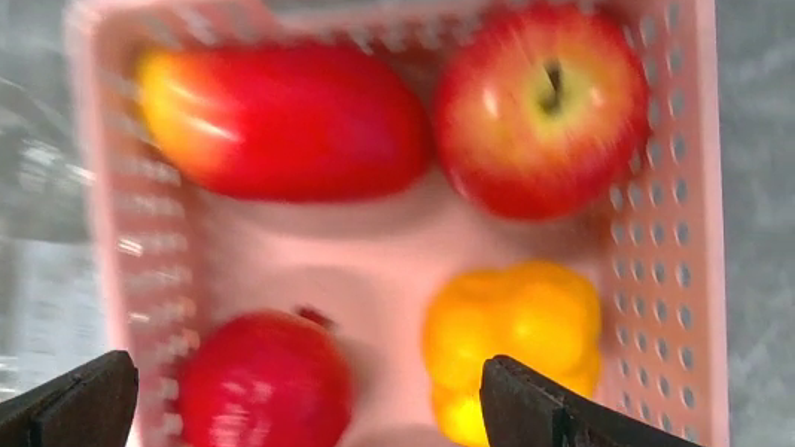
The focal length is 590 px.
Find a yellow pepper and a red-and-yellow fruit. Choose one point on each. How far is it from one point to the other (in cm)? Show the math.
Yellow pepper: pixel (512, 337), depth ≈ 19.8 cm
Red-and-yellow fruit: pixel (289, 118), depth ≈ 21.6 cm
Difference in the image plane ≈ 11.0 cm
Depth difference = 21.6 - 19.8 = 1.8 cm
Total distance = √(difference in the image plane² + depth difference²) = √(11.0² + 1.8²) = 11.1 cm
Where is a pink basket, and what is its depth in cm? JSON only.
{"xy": [698, 240], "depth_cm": 19.6}
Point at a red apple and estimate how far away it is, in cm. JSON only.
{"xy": [539, 109], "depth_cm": 20.0}
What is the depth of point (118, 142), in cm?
21.0
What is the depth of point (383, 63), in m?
0.23
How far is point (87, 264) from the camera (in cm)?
29.3
